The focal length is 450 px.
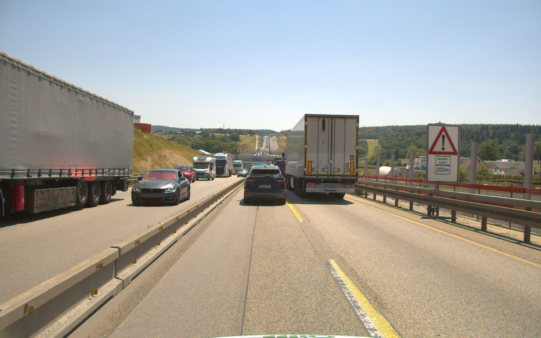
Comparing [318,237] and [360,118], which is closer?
[318,237]

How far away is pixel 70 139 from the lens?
1423 centimetres

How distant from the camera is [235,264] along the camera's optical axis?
23.4 ft

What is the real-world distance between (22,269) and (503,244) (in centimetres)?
899

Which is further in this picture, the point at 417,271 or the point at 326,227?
the point at 326,227

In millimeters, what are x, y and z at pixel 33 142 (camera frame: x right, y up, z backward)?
(-6373, 611, -12033)

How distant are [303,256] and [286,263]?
0.75 metres

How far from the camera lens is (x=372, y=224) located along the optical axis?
12.6 meters

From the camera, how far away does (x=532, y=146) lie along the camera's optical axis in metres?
18.8

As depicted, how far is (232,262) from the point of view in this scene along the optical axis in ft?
23.9

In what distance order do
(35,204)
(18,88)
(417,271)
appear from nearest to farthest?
(417,271)
(18,88)
(35,204)

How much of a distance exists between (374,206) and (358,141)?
3574 millimetres

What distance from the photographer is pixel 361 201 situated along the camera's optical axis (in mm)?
21528

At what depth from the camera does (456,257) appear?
8.03 meters

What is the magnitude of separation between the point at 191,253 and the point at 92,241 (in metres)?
2.45

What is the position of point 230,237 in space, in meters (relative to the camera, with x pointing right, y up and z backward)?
(-0.96, -1.48, -9.89)

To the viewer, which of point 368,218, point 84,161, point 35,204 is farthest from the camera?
point 84,161

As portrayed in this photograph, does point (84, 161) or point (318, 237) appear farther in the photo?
point (84, 161)

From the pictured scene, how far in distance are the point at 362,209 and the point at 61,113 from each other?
1099 centimetres

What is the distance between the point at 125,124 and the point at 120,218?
8.01 meters

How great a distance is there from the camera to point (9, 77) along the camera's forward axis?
10.8 metres

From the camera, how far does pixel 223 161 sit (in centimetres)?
7954

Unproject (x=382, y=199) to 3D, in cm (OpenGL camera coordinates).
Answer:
(569, -167, -2404)
